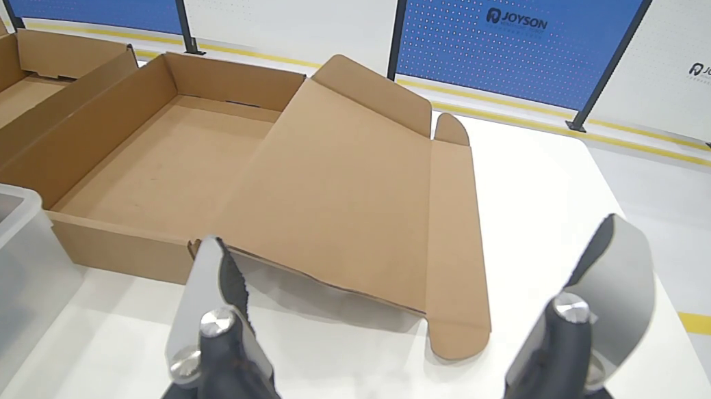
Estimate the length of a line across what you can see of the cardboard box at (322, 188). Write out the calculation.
Actual size ≈ 48.0 cm
Edge pixels: (61, 121), (479, 229)
Size in the image = √((479 - 61)² + (229 - 121)²) = 432 px
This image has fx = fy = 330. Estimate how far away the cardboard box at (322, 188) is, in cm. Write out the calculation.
Distance = focal length × actual size / size in the image = 330 × 48.0 / 432 = 36.7 cm
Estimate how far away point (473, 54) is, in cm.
221.8
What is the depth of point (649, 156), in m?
2.254
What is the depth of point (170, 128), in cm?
43.9
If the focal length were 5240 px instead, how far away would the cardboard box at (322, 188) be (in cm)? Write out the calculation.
Distance = focal length × actual size / size in the image = 5240 × 48.0 / 432 = 582.2 cm
